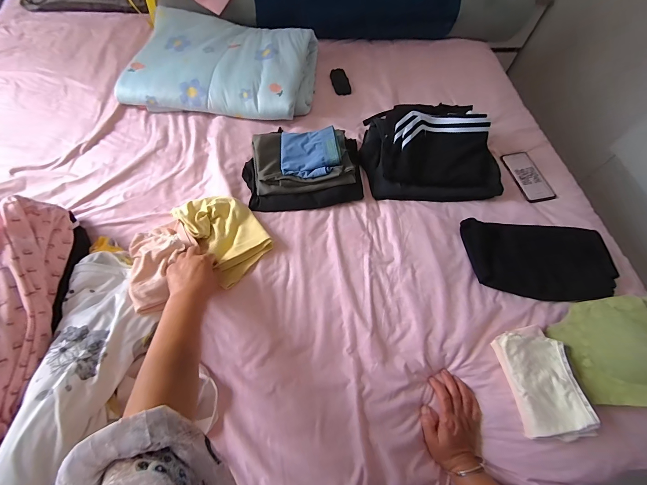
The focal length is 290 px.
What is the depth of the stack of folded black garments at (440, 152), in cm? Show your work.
Opposite edges: (360, 162), (497, 162)
True span across the view ≈ 34.6 cm
Span in pixels = 497 - 360 = 137 px
Distance from the camera = focal length × true span / span in pixels = 290 × 34.6 / 137 = 73.2 cm
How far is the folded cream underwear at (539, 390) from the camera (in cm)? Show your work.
Opposite edges: (524, 327), (568, 441)
True span across the view ≈ 21.9 cm
Span in pixels = √((568 - 524)² + (441 - 327)²) = 122 px
Distance from the camera = focal length × true span / span in pixels = 290 × 21.9 / 122 = 52.1 cm
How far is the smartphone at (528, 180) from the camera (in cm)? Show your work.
Opposite edges: (513, 153), (544, 201)
True span across the view ≈ 15.2 cm
Span in pixels = √((544 - 513)² + (201 - 153)²) = 57 px
Distance from the camera = focal length × true span / span in pixels = 290 × 15.2 / 57 = 77.3 cm
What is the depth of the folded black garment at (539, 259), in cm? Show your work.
Opposite edges: (467, 256), (616, 269)
True span across the view ≈ 32.4 cm
Span in pixels = √((616 - 467)² + (269 - 256)²) = 150 px
Distance from the camera = focal length × true span / span in pixels = 290 × 32.4 / 150 = 62.6 cm
